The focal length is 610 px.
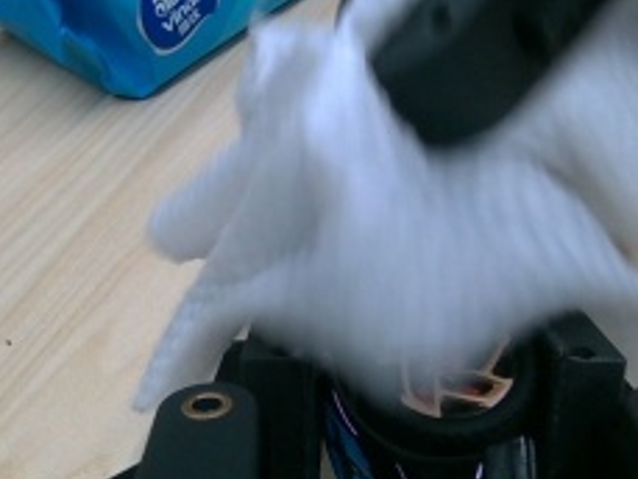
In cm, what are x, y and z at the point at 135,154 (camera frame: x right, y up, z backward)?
(-6.3, 2.9, -21.5)

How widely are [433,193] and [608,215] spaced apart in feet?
0.096

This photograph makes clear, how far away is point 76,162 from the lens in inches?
8.51

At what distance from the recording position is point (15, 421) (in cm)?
15.1

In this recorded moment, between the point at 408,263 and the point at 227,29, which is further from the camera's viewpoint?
the point at 227,29

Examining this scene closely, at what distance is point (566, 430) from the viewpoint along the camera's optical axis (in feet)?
0.209

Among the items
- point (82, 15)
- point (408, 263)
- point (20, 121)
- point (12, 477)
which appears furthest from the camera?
point (20, 121)

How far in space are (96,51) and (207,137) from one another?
0.160ft

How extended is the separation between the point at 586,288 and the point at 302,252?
0.040m

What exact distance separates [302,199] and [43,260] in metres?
0.134

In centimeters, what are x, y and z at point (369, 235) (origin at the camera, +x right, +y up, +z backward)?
(0.6, 0.0, -7.4)

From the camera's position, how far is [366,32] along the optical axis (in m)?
0.077

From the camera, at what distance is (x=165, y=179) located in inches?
8.00

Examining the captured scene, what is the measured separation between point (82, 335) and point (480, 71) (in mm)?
131

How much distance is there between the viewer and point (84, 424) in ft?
0.484

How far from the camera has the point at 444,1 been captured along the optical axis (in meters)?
0.074

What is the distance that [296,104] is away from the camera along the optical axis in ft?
0.263

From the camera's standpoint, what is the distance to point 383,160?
0.256ft

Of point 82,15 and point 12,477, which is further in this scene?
point 82,15

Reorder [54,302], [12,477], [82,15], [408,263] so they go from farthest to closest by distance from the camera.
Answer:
[82,15]
[54,302]
[12,477]
[408,263]

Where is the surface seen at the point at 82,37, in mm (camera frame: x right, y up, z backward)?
(-80, 68, -212)

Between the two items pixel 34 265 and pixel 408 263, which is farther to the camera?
pixel 34 265
